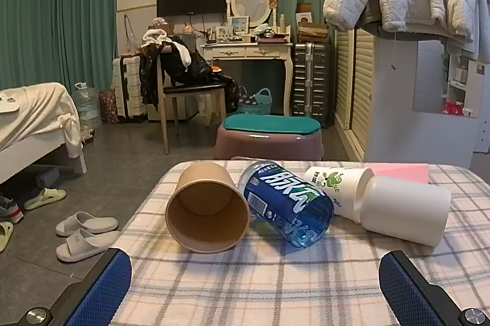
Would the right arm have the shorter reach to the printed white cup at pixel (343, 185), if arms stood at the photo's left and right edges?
Yes
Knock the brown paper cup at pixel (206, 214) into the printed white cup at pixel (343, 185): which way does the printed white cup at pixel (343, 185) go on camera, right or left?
Right
